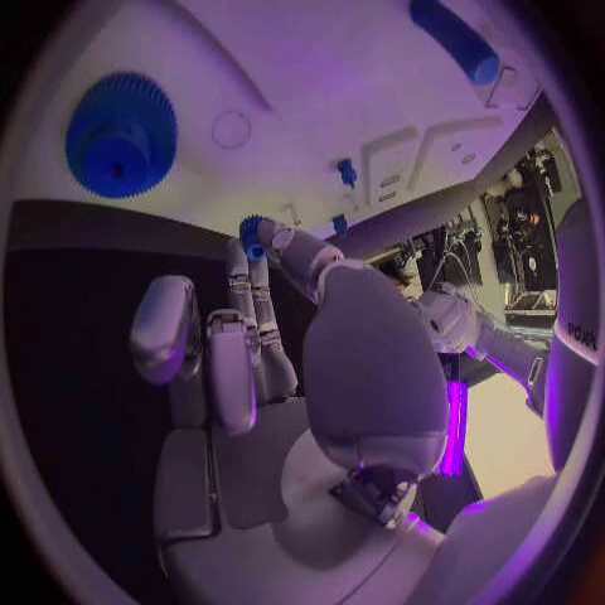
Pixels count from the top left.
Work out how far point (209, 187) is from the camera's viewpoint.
Point (209, 187) sits 11.1 centimeters from the camera.

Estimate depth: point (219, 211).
In this image, the depth of point (219, 211) is roughly 14.2 centimeters.

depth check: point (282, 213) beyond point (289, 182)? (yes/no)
yes

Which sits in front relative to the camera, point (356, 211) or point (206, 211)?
Of point (356, 211) and point (206, 211), nearest the camera position is point (206, 211).

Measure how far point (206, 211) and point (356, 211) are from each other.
Point (206, 211) and point (356, 211) sit about 20.4 centimeters from each other.

